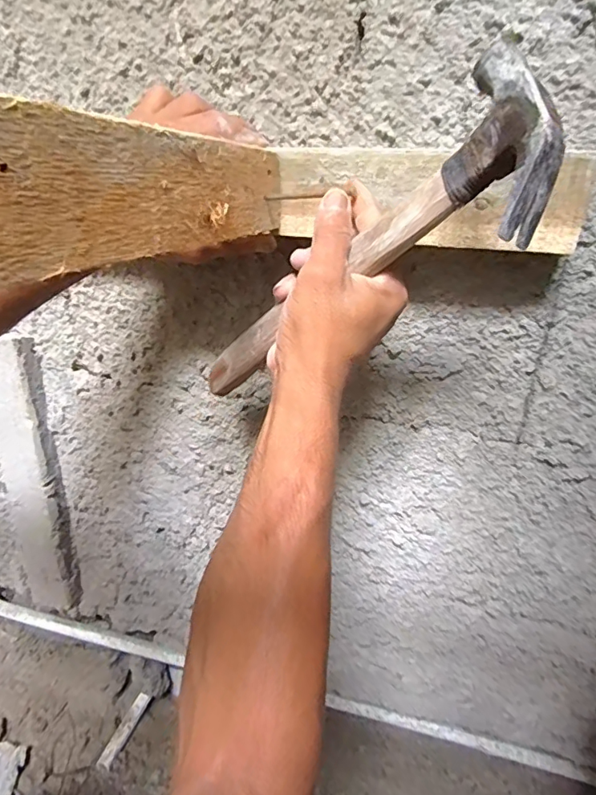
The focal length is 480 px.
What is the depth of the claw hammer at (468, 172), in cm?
33.1
